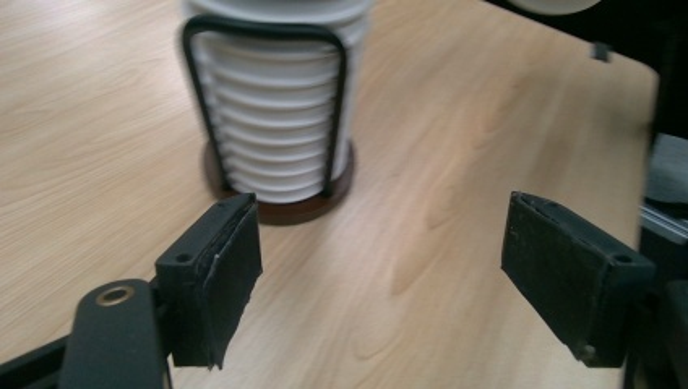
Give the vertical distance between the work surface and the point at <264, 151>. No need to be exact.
5 cm.
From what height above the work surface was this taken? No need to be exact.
20 cm.
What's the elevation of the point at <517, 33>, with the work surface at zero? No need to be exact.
0 cm.
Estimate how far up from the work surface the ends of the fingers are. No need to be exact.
10 cm.
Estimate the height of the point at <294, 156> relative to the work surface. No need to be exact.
5 cm.
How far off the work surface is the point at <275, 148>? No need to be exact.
6 cm.
